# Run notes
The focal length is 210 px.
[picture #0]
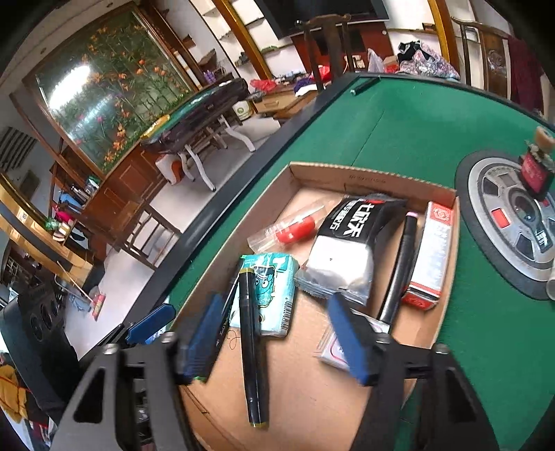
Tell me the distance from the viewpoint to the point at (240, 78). 1417 mm
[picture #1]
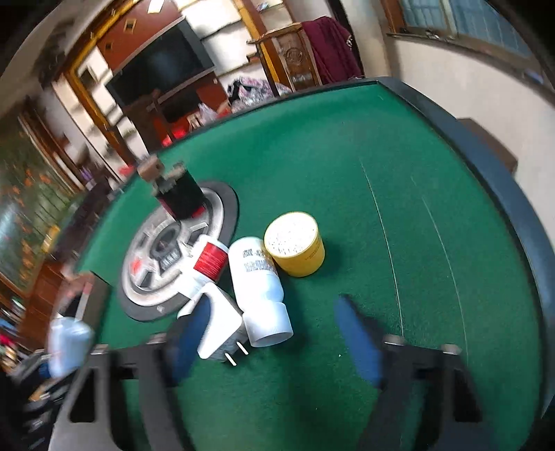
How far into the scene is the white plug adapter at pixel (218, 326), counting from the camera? 145 mm
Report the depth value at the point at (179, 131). 2082 mm
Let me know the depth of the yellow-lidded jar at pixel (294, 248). 150 mm
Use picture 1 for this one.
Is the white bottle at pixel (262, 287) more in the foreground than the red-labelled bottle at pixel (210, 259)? Yes
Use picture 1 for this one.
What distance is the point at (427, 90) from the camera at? 897 mm
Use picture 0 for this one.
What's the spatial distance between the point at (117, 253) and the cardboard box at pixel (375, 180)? 2985 mm
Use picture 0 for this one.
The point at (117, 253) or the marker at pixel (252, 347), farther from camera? The point at (117, 253)
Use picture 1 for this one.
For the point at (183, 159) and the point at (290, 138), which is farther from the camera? The point at (183, 159)
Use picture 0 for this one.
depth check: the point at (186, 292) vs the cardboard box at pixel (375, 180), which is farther The point at (186, 292)
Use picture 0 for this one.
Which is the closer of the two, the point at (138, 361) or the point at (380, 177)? The point at (138, 361)
